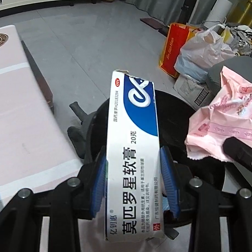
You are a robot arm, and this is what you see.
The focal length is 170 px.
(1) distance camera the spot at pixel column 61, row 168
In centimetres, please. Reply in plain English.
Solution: Around 18.4cm.
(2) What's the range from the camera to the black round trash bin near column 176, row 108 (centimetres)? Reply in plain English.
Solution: I'd estimate 30.7cm.
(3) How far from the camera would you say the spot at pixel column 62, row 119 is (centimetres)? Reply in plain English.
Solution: It's roughly 70.7cm from the lens.
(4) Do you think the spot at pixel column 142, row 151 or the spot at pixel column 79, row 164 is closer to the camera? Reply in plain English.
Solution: The spot at pixel column 142, row 151.
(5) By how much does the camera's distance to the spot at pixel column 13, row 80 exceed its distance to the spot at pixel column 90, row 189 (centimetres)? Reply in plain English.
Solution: Depth difference is 15.0cm.
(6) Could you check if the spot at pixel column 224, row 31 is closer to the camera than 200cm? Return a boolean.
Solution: True
